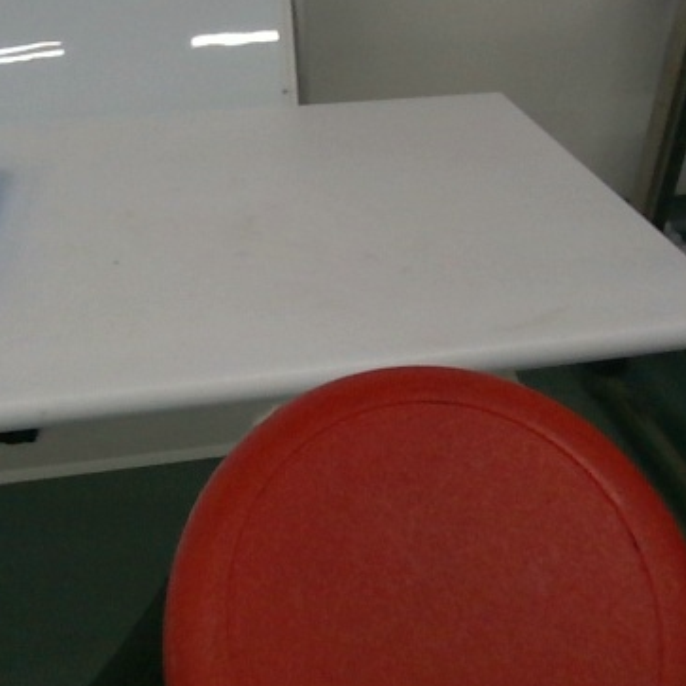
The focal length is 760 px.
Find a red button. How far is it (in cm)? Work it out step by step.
Pixel: (441, 547)
Edges: (180, 540), (685, 540)
Apparent size = 685 − 180 = 505 px
True size ≈ 4.7 cm
Distance = focal length × true size / apparent size = 760 × 4.7 / 505 = 7.1 cm
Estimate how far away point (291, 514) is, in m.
0.07
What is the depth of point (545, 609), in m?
0.07
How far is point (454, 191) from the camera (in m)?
0.72
